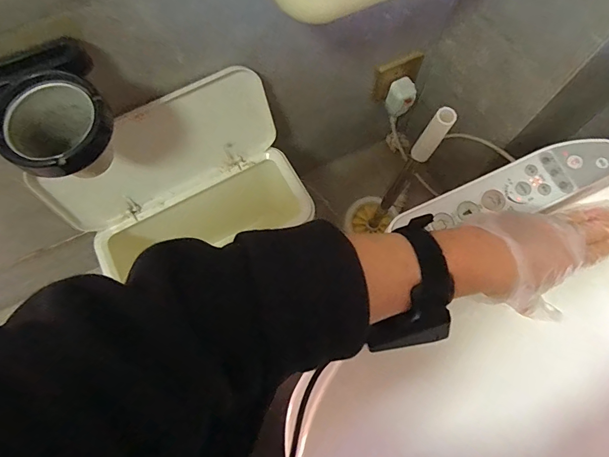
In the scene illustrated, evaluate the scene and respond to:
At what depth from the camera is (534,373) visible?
1.207ft

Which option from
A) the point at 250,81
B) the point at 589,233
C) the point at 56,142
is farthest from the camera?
the point at 250,81

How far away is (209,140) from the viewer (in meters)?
0.554

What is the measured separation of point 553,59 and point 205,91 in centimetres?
44.1

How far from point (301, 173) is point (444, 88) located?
0.341 m

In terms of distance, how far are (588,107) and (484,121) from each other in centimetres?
15.4

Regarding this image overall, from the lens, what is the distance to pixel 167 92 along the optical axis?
1.590 feet

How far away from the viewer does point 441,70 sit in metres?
0.700

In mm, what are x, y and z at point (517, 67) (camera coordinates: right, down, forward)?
(299, -227, 551)

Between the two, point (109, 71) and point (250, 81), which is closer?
point (109, 71)

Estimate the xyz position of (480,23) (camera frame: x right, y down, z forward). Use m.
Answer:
(0.256, -0.298, 0.566)

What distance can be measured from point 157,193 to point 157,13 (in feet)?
0.850

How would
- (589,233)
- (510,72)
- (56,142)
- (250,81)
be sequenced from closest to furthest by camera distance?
(589,233) → (56,142) → (250,81) → (510,72)

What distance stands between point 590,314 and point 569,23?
328 millimetres

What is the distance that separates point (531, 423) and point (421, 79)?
23.82 inches

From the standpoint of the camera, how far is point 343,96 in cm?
70.1

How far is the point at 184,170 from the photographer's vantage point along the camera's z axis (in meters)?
0.575

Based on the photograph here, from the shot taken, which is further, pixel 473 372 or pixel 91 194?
pixel 91 194

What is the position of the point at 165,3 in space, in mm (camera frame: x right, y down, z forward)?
(-139, -225, 387)

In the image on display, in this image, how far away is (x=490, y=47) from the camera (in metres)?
0.576

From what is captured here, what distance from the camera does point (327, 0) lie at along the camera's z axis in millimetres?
308

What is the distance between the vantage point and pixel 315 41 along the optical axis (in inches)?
21.22

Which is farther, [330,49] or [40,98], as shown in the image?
[330,49]
